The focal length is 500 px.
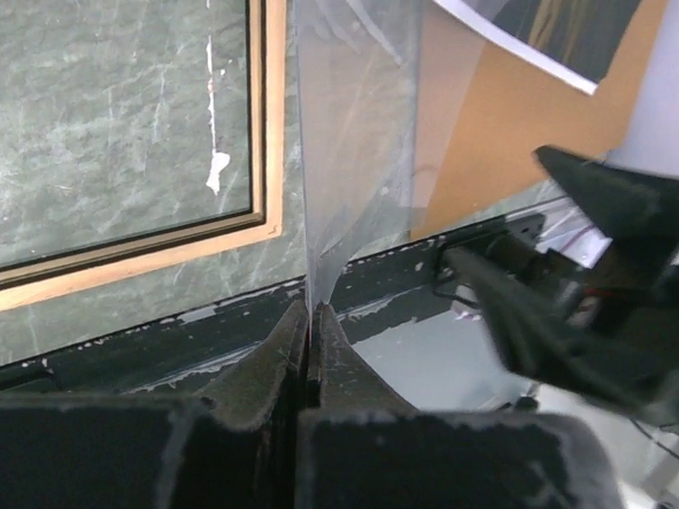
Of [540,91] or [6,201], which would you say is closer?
[6,201]

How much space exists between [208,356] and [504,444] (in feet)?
1.488

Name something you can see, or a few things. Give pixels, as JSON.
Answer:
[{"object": "clear sheet", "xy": [354, 146]}]

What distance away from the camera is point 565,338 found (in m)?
0.235

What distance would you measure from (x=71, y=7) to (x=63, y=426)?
0.311 meters

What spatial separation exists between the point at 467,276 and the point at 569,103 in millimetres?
432

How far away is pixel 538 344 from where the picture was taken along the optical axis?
9.80 inches

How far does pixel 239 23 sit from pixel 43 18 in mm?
117

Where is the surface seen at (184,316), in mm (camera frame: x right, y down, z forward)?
(-133, 53, 423)

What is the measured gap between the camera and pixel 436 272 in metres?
0.606

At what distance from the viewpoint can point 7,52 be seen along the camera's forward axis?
0.870ft

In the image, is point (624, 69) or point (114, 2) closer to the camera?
point (114, 2)

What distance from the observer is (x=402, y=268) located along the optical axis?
0.564 metres

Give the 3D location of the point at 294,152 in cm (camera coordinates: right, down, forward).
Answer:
(-3.7, -8.4, 40.7)

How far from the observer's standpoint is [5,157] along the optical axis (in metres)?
0.289

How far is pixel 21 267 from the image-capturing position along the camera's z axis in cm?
32.3

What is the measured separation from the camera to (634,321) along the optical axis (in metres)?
0.253

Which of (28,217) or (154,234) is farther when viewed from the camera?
(154,234)
